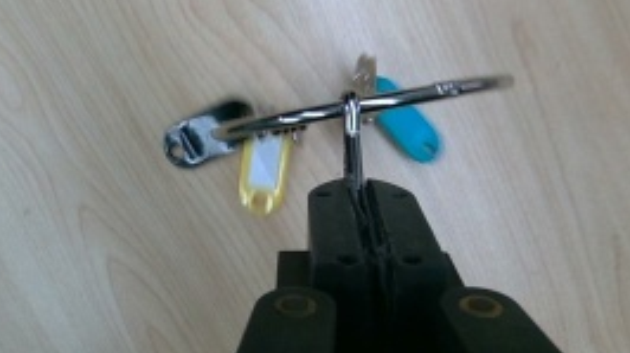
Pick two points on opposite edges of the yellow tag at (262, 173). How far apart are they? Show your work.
Real size ≈ 2.0 cm
Opposite edges: (242, 170), (284, 177)
Size in the image = sqrt((284 - 242)^2 + (177 - 170)^2) = 43 px
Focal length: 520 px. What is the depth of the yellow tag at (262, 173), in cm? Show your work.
Distance from the camera = focal length * real size / size in the image = 520 * 2.0 / 43 = 24.2 cm
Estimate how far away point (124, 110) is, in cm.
23.9
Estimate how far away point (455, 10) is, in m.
0.24
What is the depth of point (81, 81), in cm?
23.6
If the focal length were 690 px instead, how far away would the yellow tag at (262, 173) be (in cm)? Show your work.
Distance from the camera = focal length * real size / size in the image = 690 * 2.0 / 43 = 32.1 cm
